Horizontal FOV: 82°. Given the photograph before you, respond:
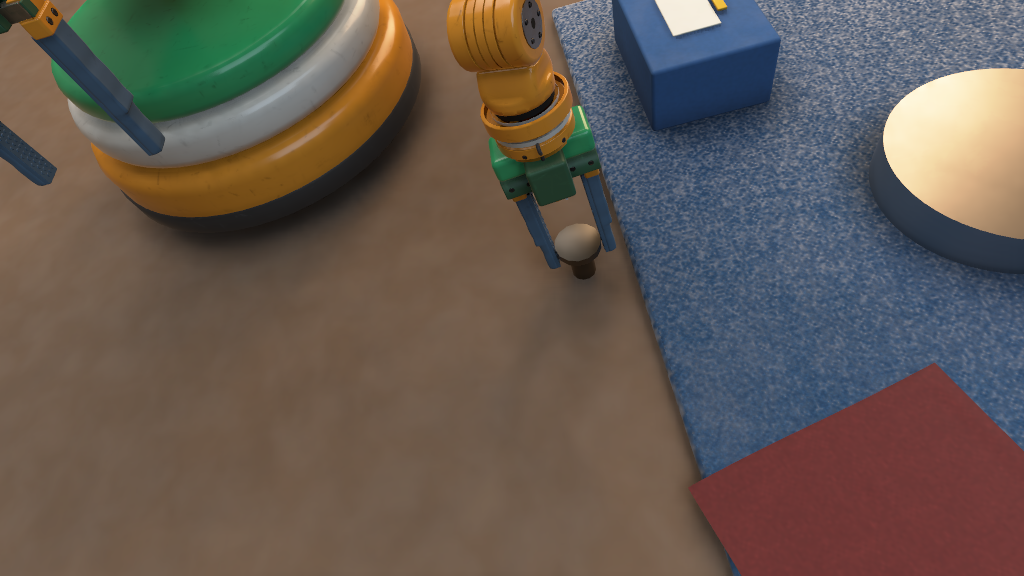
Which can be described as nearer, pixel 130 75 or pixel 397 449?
pixel 397 449

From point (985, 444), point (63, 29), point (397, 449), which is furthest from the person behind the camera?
point (397, 449)

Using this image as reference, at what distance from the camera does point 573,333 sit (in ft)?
1.827

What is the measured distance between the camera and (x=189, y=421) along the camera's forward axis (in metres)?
0.595

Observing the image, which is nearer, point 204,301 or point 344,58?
point 344,58

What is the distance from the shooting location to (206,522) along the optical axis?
20.95 inches

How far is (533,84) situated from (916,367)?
0.368 metres

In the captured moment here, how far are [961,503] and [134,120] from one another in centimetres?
63.3

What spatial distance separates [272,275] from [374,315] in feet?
0.500

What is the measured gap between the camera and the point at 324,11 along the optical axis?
61.7 centimetres

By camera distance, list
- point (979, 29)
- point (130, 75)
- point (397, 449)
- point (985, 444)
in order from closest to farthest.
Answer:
point (985, 444), point (397, 449), point (130, 75), point (979, 29)

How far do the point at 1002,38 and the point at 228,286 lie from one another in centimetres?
89.1

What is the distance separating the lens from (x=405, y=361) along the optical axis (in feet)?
1.901

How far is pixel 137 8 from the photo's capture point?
2.209ft

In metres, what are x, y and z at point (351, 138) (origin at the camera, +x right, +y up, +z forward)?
(-0.181, 0.169, 0.665)

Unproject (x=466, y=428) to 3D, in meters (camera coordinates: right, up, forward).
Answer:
(-0.041, -0.126, 0.528)

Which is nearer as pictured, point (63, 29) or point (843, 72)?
point (63, 29)

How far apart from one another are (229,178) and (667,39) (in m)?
0.485

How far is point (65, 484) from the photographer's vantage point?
1.922 ft

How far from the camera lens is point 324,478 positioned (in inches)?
20.90

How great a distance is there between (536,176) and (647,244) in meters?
0.179

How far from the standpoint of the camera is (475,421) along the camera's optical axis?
0.530m

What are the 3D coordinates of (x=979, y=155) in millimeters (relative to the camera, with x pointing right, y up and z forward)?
(397, 113, 500)
